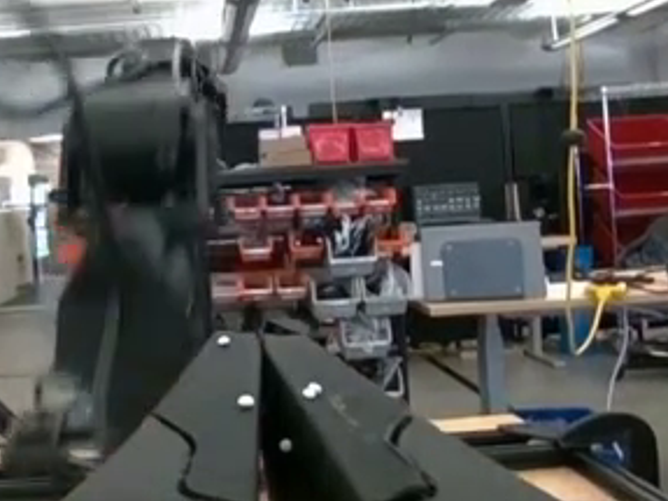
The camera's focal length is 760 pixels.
lens-to-point at x=566, y=450 distance - 0.81 meters
measured depth of the point at x=417, y=318 - 2.48 meters
camera range to the point at x=394, y=318 - 2.30 meters
distance camera to the point at x=401, y=273 - 2.34 meters
the point at x=608, y=306 depth value - 2.31 meters
the point at x=243, y=399 observed depth - 0.08 meters
